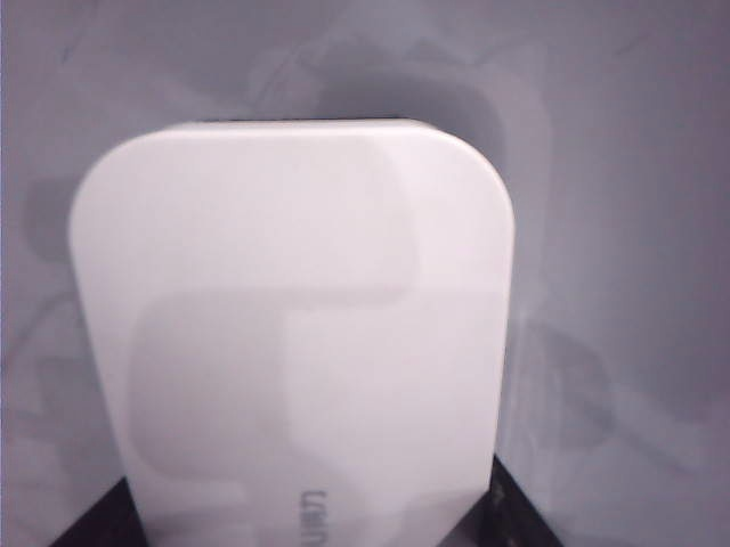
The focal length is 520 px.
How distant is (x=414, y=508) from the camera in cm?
8.9

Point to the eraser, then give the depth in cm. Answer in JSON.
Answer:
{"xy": [298, 332], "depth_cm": 7.6}

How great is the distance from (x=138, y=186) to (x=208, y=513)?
0.178ft

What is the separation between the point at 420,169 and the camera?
0.070 m

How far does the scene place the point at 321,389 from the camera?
8.0cm

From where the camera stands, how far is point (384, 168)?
6.9cm

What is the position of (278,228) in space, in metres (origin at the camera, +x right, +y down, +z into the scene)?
(-0.013, -0.006, 0.071)

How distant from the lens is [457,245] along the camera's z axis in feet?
0.242

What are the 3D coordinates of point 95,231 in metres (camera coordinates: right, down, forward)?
(-0.036, -0.005, 0.069)

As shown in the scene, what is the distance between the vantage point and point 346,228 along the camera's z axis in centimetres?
7.2

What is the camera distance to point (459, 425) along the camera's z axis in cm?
8.4

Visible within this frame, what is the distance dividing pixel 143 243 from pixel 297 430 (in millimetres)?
37

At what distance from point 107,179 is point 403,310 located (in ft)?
0.142

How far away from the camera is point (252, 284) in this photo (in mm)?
73

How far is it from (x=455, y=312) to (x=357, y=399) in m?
0.021
